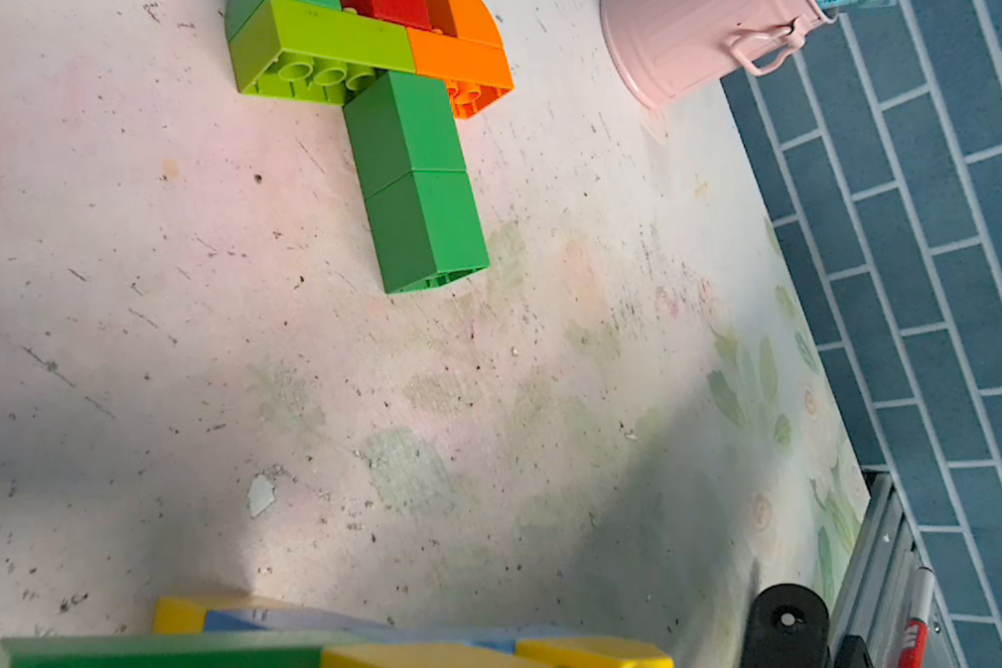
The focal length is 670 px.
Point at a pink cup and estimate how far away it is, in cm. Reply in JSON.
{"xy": [716, 3], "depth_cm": 41.2}
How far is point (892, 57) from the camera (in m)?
0.566
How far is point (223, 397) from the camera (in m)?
0.221
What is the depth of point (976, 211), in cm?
56.0
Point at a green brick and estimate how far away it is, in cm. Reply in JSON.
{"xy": [424, 218], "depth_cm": 25.8}
